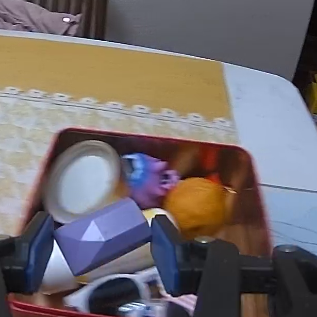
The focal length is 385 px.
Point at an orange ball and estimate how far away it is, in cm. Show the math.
Location: (197, 204)
Endpoints: (161, 206), (232, 210)
Span in pixels = √((232 − 161)² + (210 − 206)²) = 71 px
True span ≈ 5.9 cm
Depth = focal length × true span / span in pixels = 385 × 5.9 / 71 = 32.0 cm
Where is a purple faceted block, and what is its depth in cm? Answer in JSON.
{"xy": [107, 235], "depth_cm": 13.8}
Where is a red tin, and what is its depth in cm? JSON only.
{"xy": [245, 211], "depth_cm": 32.4}
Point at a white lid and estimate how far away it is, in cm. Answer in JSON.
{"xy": [84, 183], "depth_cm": 31.7}
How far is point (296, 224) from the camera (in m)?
0.35
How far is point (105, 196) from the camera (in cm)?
29.5
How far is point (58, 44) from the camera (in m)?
0.62
